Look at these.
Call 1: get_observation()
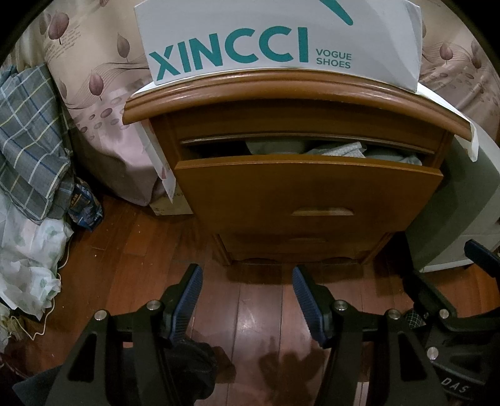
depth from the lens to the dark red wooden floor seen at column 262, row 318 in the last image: 45 cm
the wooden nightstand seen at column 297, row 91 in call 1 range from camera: 14 cm
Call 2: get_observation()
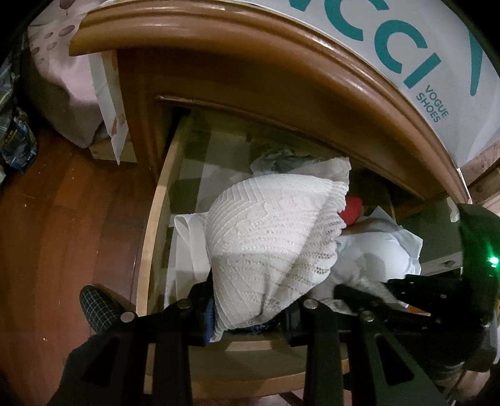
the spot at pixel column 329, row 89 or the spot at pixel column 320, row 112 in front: the spot at pixel column 329, row 89
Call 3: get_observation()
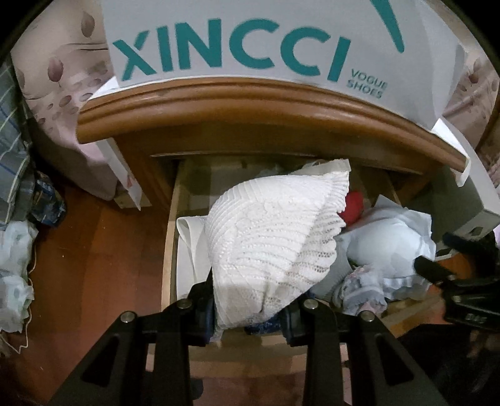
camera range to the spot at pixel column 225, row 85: 11 cm
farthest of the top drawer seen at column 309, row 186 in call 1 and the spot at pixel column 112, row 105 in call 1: the spot at pixel column 112, row 105 in call 1
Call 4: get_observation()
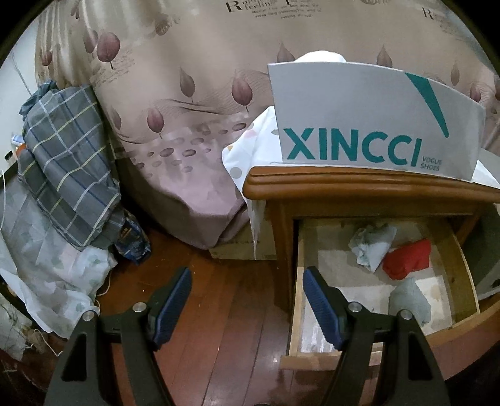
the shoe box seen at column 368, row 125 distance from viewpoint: 15 cm
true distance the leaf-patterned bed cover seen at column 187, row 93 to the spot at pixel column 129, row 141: 26 cm
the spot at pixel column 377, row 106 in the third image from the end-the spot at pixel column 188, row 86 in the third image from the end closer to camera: the spot at pixel column 377, row 106 in the third image from the end
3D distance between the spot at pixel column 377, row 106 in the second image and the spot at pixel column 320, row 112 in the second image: 4 cm
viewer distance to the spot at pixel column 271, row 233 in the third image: 10 cm
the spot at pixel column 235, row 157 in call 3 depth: 34 cm
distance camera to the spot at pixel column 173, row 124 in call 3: 11 cm
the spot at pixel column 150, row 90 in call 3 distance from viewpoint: 10 cm
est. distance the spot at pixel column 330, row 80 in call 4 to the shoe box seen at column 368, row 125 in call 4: 6 cm
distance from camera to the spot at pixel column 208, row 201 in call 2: 26 cm
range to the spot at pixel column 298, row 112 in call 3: 12 cm
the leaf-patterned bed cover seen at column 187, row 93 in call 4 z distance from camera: 46 cm
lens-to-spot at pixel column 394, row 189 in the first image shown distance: 20 cm
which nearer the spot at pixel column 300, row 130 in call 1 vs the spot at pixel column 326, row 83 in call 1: the spot at pixel column 326, row 83 in call 1
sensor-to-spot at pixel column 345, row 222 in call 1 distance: 28 cm
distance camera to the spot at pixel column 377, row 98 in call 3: 10 cm
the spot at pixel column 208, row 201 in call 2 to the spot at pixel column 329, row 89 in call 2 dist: 21 cm
